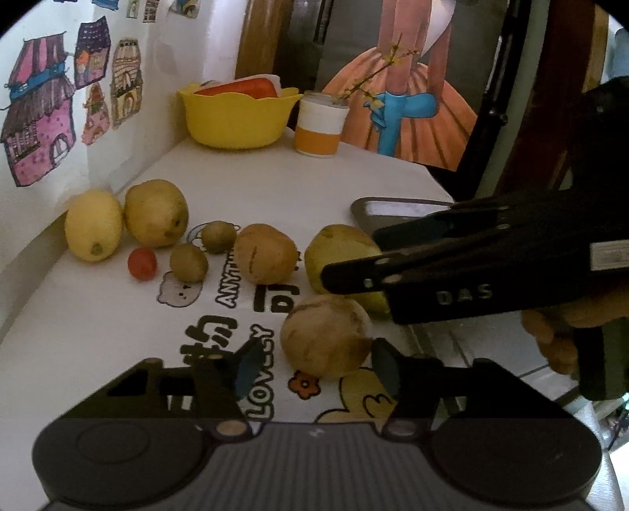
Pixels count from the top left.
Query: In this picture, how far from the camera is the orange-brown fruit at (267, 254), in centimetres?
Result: 19.2 cm.
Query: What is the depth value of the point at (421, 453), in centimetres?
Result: 4.9 cm.
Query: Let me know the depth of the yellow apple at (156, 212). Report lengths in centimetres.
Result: 19.4 cm.
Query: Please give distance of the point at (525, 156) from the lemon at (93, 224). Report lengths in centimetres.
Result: 112.8 cm.
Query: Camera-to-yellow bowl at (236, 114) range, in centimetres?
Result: 35.9 cm.
